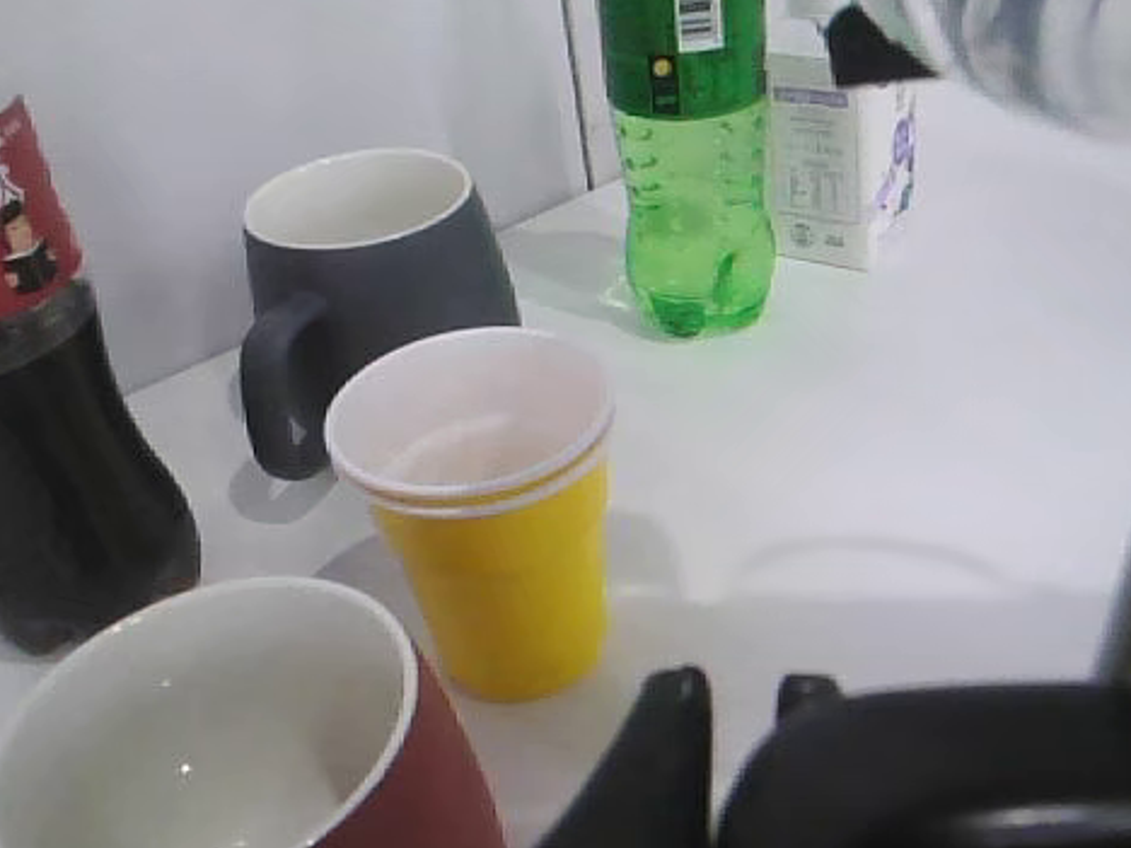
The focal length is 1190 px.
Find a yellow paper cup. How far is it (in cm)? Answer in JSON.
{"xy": [484, 518], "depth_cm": 27.8}
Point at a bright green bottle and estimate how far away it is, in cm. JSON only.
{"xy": [692, 131], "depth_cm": 43.0}
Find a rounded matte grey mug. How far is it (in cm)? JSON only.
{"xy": [370, 291], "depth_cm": 38.2}
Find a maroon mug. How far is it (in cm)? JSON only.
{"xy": [209, 829], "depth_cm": 25.5}
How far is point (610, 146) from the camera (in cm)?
60.0
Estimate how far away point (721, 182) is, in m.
0.45
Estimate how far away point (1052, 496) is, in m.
0.38
